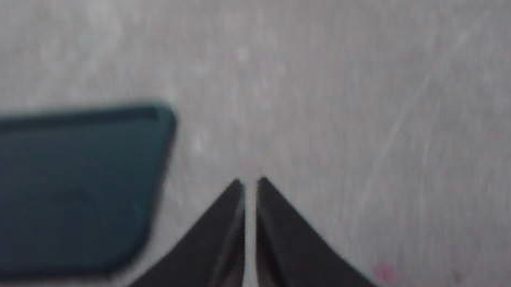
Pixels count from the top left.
The dark flat plate at (x=22, y=189) has a depth from the camera of 35.5 centimetres.
Horizontally, the dark flat plate at (x=22, y=189) is offset from the gripper to the left.
